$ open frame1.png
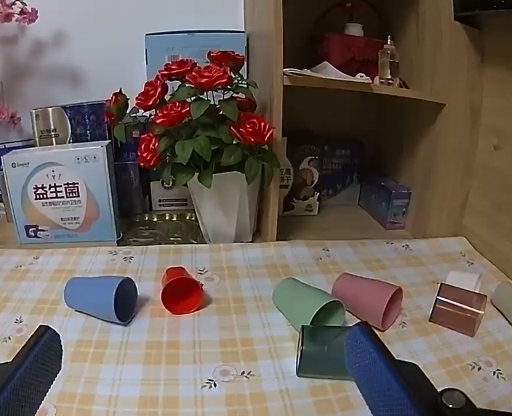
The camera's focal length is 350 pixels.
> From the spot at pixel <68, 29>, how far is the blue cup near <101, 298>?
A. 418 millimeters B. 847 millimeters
B
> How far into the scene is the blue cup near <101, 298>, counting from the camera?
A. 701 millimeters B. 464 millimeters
B
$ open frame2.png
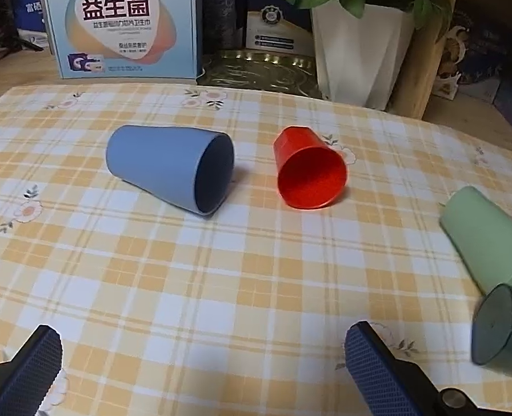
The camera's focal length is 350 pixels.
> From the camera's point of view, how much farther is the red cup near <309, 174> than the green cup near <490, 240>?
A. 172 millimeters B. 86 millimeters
B
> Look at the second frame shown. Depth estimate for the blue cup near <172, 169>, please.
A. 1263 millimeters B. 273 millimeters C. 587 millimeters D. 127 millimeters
B
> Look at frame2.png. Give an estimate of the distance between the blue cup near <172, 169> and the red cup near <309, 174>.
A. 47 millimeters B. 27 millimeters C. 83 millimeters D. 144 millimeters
D
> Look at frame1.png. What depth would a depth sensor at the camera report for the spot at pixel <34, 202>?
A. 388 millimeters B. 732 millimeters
B
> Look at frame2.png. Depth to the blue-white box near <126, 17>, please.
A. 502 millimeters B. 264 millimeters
A
